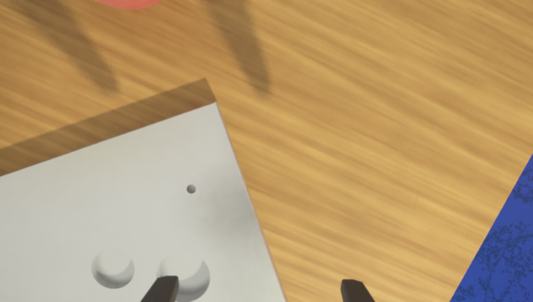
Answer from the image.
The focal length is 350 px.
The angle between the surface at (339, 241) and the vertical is 90°.
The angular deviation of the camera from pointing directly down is 8°.
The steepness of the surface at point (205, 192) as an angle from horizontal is 0°.
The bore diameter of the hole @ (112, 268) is 2cm.
